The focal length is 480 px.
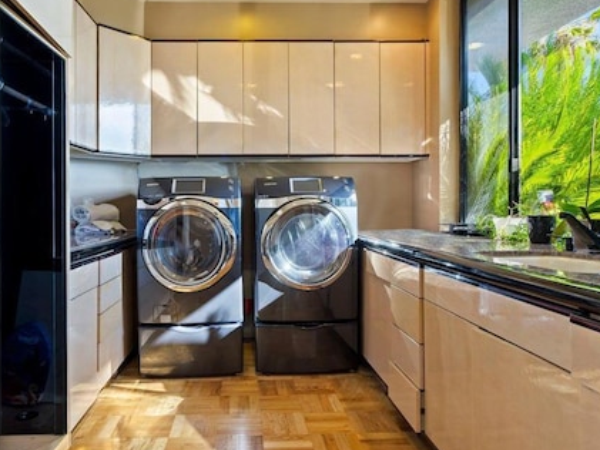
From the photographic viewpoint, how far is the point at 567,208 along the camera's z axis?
218 cm

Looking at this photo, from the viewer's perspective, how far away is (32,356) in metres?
1.83

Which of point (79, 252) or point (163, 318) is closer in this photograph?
point (79, 252)

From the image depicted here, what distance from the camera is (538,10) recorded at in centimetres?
249

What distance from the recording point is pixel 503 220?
2.32m

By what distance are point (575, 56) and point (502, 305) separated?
1.38 meters

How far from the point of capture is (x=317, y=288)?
2.91 meters

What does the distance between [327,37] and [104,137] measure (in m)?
1.67

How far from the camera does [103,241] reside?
2.36m

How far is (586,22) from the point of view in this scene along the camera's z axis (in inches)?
84.0

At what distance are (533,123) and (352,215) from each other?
106cm

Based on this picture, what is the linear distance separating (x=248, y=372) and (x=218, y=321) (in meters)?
0.39

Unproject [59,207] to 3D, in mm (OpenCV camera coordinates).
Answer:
(-950, -70, 1802)

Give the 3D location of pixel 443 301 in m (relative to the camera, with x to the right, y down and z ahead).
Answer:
(0.52, 0.28, 1.81)

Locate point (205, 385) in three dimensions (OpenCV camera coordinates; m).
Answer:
(-0.55, 0.93, 2.74)

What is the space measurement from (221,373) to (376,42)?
7.88 feet

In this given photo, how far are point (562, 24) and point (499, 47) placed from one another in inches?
19.9

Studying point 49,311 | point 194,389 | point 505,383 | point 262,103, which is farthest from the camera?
point 262,103

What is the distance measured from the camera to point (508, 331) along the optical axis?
4.50 ft

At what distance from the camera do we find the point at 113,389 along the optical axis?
2.62m

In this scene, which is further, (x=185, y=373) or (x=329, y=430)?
(x=185, y=373)

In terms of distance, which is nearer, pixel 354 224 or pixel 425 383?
pixel 425 383

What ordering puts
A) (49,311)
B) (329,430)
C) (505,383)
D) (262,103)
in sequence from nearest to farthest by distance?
(505,383), (49,311), (329,430), (262,103)
